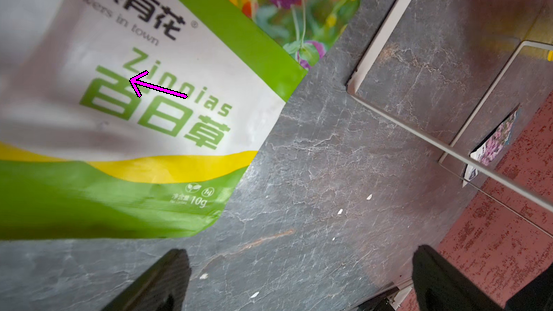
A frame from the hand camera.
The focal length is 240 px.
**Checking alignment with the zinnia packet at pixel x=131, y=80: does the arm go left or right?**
left

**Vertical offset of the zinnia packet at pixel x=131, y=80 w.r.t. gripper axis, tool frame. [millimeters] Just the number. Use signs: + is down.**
-61

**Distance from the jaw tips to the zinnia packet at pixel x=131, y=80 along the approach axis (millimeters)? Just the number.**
25

